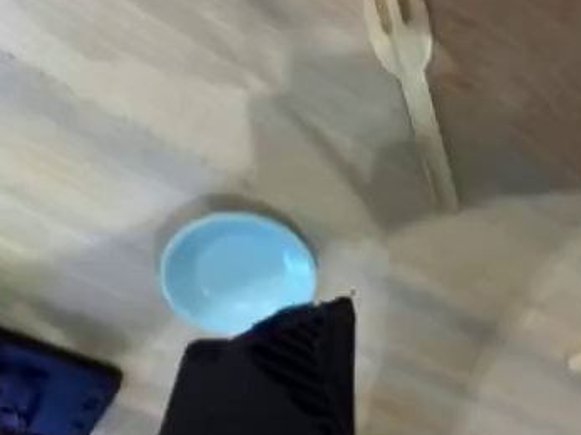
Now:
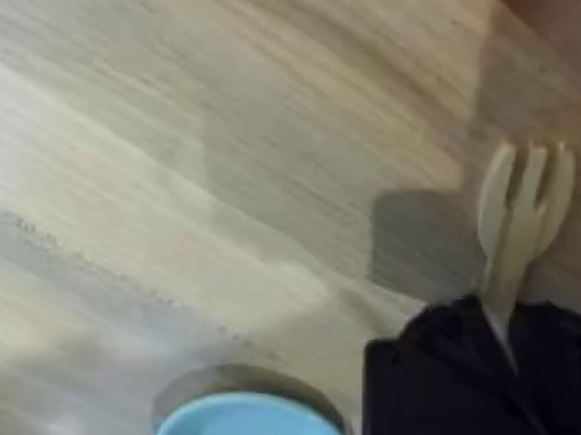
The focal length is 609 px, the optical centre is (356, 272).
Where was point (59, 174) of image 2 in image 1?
[71, 30]
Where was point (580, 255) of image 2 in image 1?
[464, 67]
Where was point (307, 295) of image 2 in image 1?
[266, 122]
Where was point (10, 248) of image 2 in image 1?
[35, 100]
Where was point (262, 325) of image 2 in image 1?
[234, 153]
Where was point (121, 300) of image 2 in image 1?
[123, 140]
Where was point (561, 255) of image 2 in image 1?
[451, 68]
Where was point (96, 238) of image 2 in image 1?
[101, 85]
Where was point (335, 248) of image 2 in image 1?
[284, 77]
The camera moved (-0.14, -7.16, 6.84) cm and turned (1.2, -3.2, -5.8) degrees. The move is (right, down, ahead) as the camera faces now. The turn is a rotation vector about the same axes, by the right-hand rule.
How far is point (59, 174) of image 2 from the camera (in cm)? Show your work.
Match in image 1: (71, 30)
Lens distortion: small
Corrected for the turn = (71, 30) rotated by (-1.2, 3.2, 5.8) degrees = (138, 25)
Parallax in y = 25 - 174 = -149 px
Pixels from centre = 25 - 272 = -247 px
Depth = (focal length * move down - pixels from centre * move ahead) / parallax = (609 * (-7.16) - (-247) * 6.84) / (-149) = (-4360.44 - (-1689.48)) / (-149) = -2670.96 / (-149) = 17.9 cm
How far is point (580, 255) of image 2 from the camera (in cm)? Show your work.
Match in image 1: (464, 67)
Lens distortion: small
Corrected for the turn = (464, 67) rotated by (-1.2, 3.2, 5.8) degrees = (518, 92)
Parallax in y = 92 - 255 = -163 px
Pixels from centre = 92 - 272 = -180 px
Depth = (focal length * move down - pixels from centre * move ahead) / parallax = (609 * (-7.16) - (-180) * 6.84) / (-163) = (-4360.44 - (-1231.2)) / (-163) = -3129.24 / (-163) = 19.2 cm
